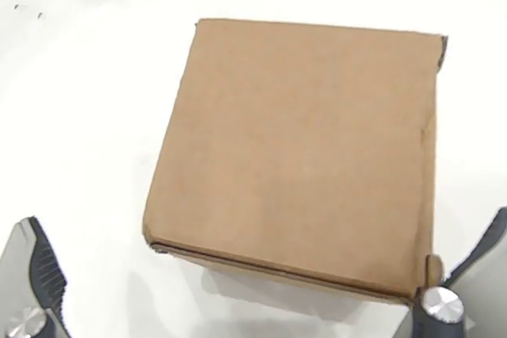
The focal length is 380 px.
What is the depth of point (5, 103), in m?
0.230
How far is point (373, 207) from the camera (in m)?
0.100
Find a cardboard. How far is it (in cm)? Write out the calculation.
Location: (296, 161)
Edge pixels: (161, 149), (434, 168)
Size in pixels = √((434 - 161)² + (168 - 149)²) = 274 px
Real size ≈ 7.9 cm
Depth = focal length · real size / size in pixels = 380 · 7.9 / 274 = 11.0 cm
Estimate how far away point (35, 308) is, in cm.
8.0
